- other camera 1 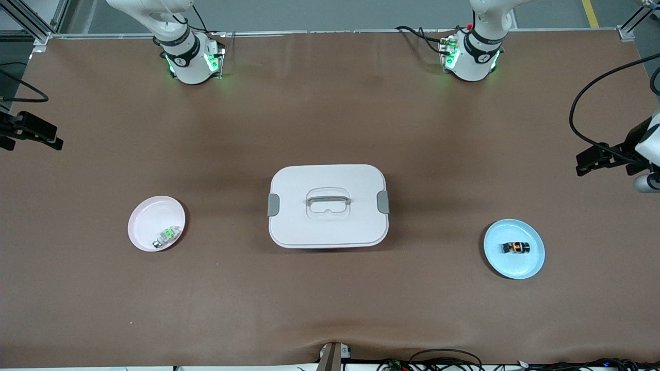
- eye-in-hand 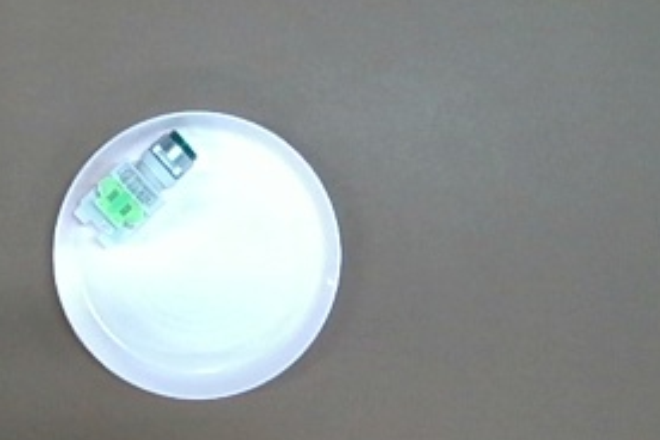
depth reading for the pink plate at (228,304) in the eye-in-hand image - 612 mm.
